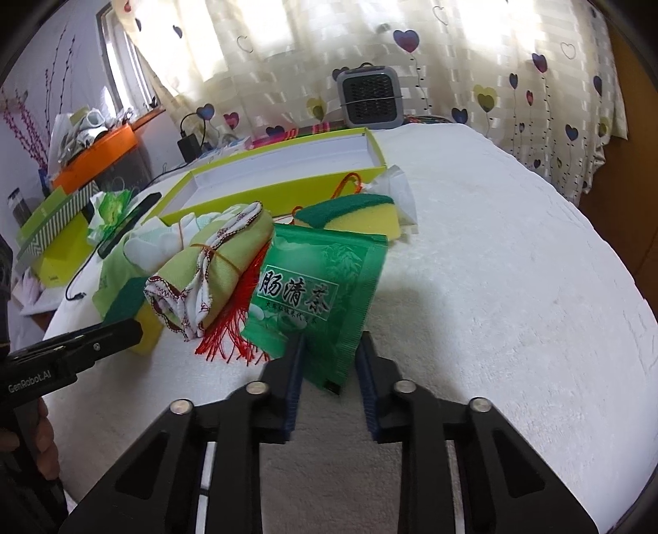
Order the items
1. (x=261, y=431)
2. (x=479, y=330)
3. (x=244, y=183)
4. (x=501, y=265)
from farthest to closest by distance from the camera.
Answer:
1. (x=244, y=183)
2. (x=501, y=265)
3. (x=479, y=330)
4. (x=261, y=431)

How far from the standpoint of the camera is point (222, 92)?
0.470m

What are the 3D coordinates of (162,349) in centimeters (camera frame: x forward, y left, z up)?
(15.0, 11.9, -5.4)

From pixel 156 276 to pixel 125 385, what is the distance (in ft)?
0.308

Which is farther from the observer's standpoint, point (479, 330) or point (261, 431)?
point (479, 330)

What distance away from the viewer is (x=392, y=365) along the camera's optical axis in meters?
0.093

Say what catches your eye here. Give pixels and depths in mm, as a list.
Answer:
- green tea sachet [317, 292]: 119 mm

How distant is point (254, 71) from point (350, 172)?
48.4cm

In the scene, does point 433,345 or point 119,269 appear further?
point 119,269

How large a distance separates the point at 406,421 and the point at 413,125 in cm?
48.2

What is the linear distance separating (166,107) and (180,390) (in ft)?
2.298

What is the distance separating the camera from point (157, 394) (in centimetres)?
12.4

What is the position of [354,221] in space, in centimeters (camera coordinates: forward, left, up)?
(14.8, -1.6, 3.2)

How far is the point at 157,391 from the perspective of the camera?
12.6cm

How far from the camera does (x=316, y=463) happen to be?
8.9 cm

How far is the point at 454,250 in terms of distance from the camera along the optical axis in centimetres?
16.1

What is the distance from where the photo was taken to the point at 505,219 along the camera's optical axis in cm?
17.3

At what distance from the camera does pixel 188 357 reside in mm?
142
